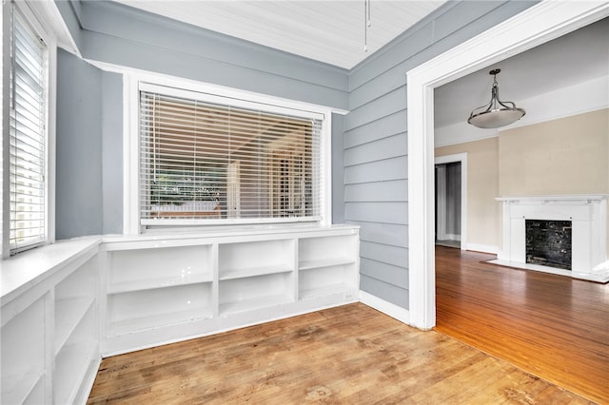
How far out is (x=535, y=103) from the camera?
15.5ft

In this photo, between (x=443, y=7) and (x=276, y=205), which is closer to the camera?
(x=443, y=7)

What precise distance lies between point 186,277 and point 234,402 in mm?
1175

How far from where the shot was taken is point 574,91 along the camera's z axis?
4297 mm

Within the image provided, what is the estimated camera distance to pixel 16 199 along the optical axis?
1433 mm

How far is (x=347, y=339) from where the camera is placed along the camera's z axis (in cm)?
228

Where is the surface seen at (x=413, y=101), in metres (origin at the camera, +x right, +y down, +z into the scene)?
(0.98, -0.91, 2.49)

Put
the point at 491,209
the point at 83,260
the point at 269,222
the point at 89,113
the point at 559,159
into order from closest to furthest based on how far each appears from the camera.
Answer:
1. the point at 83,260
2. the point at 89,113
3. the point at 269,222
4. the point at 559,159
5. the point at 491,209

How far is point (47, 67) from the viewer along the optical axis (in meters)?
1.77

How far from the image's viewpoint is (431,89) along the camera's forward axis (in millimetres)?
2439

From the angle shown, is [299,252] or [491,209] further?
[491,209]

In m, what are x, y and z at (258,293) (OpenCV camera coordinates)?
(-0.47, 0.93, 2.83)

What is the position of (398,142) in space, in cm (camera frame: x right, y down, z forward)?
(90, -58, 267)

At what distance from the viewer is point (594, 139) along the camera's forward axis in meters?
4.10

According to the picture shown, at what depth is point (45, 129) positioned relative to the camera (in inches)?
69.5

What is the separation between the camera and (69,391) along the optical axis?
141 centimetres

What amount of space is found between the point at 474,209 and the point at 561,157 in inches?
73.2

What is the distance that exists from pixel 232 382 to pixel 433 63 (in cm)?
282

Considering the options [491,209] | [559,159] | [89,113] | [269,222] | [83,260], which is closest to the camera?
[83,260]

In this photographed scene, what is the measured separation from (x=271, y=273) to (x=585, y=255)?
15.7 feet

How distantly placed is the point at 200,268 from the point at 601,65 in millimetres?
5541

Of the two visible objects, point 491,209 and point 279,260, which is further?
point 491,209

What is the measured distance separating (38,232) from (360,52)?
3074mm
